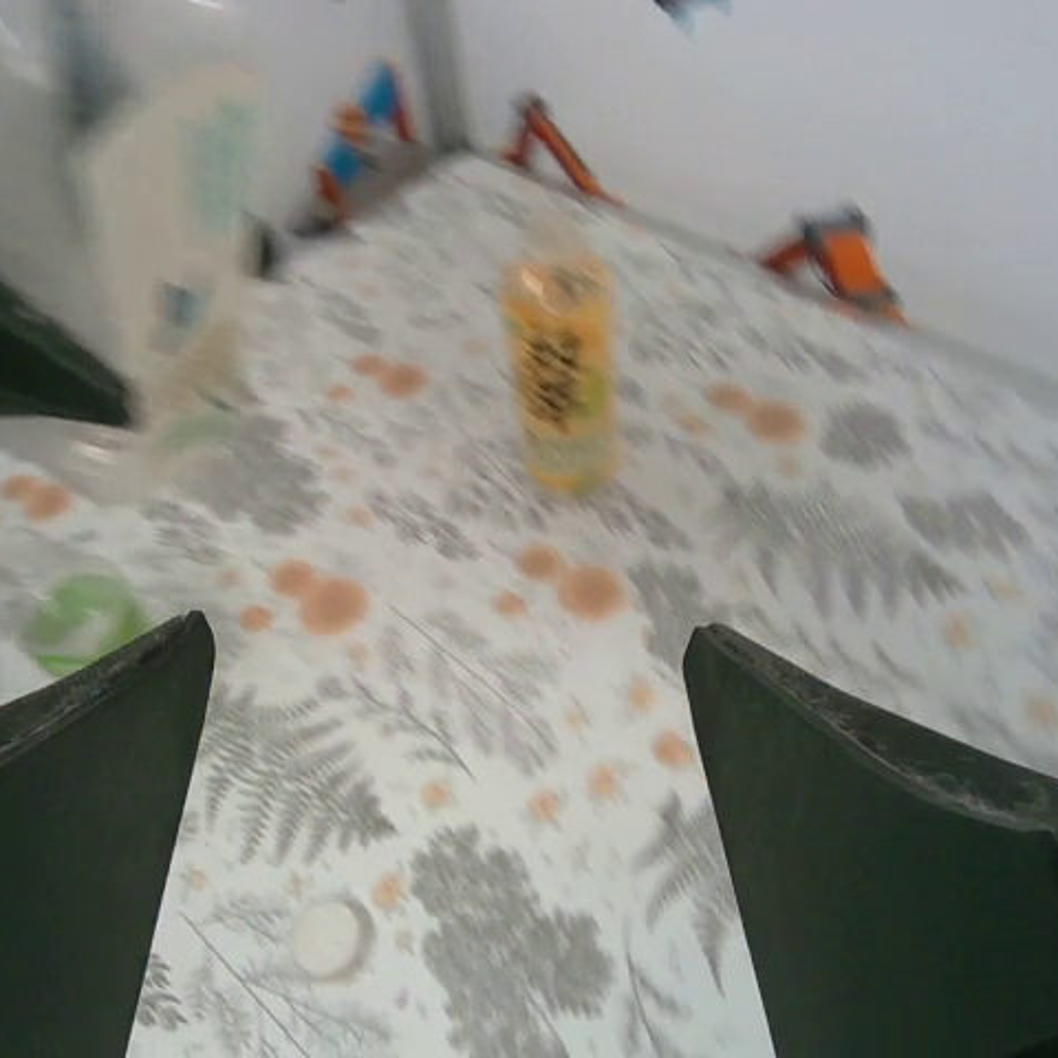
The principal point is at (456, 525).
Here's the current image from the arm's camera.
In cm, what is the displacement from the camera's optical center to the amber bottle? Use the axes x right, y down, z forward.
(6.3, -8.8, 51.3)
